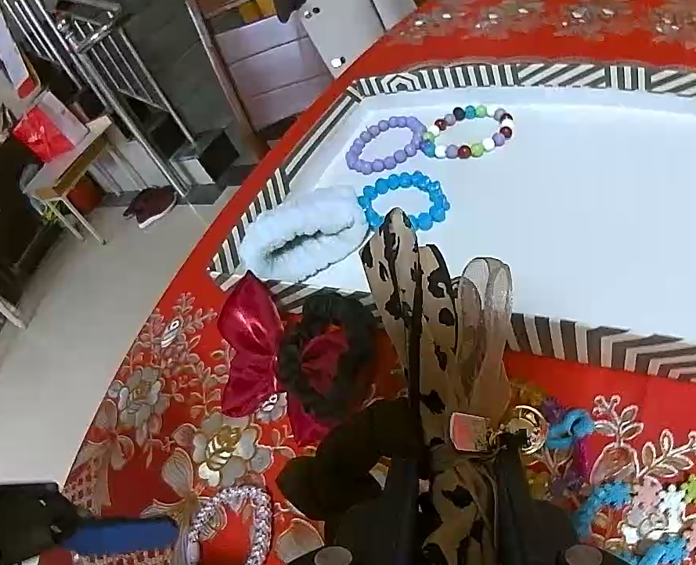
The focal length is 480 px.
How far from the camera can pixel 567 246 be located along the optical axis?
246mm

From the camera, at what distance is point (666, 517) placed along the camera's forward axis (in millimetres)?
143

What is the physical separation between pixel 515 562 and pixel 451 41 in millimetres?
537

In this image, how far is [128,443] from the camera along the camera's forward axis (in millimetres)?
302

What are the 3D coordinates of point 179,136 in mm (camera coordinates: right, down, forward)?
(-858, -732, 2244)

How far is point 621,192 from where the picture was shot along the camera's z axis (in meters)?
0.255

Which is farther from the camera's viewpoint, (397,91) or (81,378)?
(81,378)

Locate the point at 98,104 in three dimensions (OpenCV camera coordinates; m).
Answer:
(-1.387, -0.980, 2.252)

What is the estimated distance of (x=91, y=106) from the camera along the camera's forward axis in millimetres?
2265

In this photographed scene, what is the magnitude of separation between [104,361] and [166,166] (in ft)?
3.185

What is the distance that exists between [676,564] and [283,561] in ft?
0.580

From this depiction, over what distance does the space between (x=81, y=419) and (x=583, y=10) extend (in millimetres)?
1915

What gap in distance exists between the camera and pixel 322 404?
229 mm

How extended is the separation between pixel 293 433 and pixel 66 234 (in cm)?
328.3

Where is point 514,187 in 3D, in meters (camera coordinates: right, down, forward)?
(0.104, -0.063, 0.292)

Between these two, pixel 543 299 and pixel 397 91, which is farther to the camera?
pixel 397 91

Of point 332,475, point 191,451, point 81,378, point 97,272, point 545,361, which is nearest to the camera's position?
point 332,475

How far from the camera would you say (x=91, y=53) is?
171.4 cm

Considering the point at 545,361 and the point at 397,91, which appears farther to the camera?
the point at 397,91

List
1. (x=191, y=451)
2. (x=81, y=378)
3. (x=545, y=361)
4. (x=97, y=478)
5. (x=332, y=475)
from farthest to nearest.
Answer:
(x=81, y=378), (x=97, y=478), (x=191, y=451), (x=545, y=361), (x=332, y=475)

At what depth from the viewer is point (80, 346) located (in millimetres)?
1918

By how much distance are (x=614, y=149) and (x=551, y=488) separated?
0.226 metres

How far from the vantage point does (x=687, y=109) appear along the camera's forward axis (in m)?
0.270
